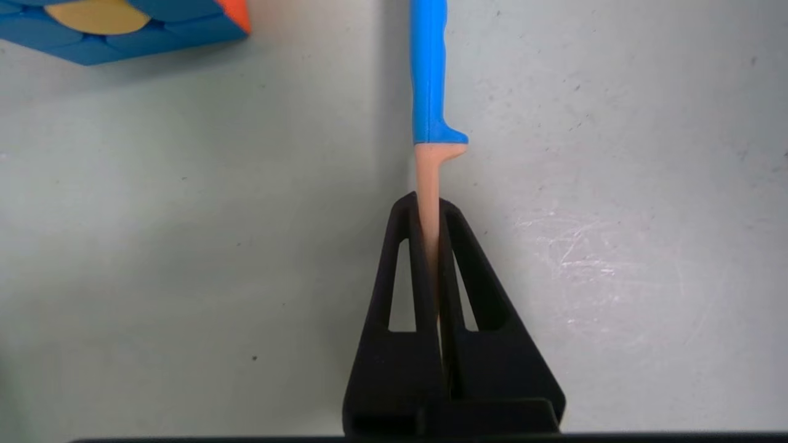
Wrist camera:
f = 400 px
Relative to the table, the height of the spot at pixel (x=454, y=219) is 1.6 cm.
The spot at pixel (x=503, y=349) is 5.0 cm above the table.
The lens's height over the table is 11.7 cm.
